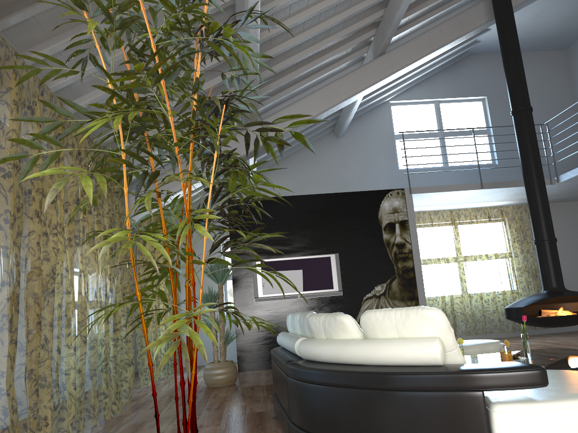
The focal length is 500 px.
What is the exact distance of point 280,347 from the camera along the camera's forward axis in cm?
435

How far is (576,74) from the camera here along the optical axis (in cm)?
1040

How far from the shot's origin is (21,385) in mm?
5727

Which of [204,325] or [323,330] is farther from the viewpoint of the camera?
[323,330]

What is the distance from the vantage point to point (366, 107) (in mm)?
9969

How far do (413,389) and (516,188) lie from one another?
698 cm

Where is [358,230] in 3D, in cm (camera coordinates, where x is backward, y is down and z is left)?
(-788, 22, -109)

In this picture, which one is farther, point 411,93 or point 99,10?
point 411,93

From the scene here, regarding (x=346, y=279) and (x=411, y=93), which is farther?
(x=411, y=93)

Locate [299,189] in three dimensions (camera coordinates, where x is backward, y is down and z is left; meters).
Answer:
(-9.66, -0.52, -0.20)

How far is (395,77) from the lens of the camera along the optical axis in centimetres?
691

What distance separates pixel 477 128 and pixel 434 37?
6.96 ft

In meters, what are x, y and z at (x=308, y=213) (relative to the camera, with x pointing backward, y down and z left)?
(-7.87, -0.04, -0.31)

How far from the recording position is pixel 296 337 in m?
3.35

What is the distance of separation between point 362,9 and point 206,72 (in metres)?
1.94

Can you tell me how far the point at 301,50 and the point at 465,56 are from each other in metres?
5.91

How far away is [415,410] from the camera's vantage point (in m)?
2.16

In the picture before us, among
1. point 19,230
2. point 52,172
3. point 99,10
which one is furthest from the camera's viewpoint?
point 19,230

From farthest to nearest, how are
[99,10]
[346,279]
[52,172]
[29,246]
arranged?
[29,246]
[346,279]
[99,10]
[52,172]

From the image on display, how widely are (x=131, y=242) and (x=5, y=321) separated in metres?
5.36

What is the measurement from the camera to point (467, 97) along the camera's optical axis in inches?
406

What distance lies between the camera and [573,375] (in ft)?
8.18

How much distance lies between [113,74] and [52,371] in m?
5.29
